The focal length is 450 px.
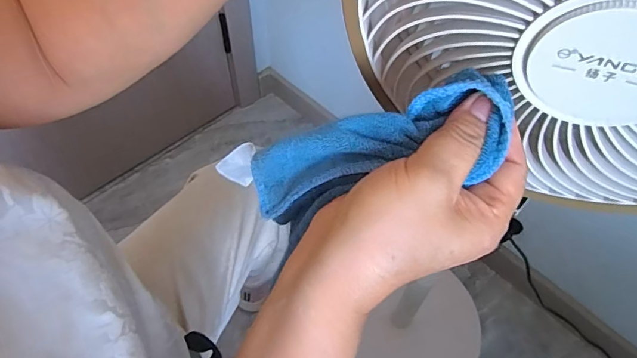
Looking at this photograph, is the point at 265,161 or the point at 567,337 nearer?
the point at 265,161

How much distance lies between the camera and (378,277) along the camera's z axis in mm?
191

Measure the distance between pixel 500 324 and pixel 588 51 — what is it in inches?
34.75

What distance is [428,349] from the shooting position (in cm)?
86.1

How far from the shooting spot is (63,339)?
0.21 m

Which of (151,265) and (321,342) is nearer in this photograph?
(321,342)

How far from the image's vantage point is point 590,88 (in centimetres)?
20.1

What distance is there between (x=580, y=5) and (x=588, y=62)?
27mm

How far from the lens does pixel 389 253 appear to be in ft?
0.62

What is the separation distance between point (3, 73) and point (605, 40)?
28.7cm

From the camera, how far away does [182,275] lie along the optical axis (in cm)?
53.8

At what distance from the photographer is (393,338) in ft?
2.93

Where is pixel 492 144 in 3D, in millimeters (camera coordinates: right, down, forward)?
(79, -16, 203)

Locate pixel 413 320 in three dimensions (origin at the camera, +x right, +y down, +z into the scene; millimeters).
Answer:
(191, 286, 899)

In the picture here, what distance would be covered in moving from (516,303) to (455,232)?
886 millimetres

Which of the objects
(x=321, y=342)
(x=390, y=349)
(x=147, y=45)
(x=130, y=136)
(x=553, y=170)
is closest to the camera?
(x=321, y=342)

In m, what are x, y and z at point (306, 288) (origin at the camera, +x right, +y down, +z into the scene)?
(-0.005, 0.049, 0.199)

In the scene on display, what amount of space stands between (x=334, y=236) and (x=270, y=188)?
0.253 feet

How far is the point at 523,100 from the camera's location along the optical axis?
225mm

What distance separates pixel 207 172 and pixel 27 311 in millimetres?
385

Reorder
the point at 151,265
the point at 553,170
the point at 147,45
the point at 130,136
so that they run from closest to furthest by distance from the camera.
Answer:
the point at 147,45
the point at 553,170
the point at 151,265
the point at 130,136

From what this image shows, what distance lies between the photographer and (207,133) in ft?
3.97

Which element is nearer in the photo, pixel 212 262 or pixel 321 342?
pixel 321 342
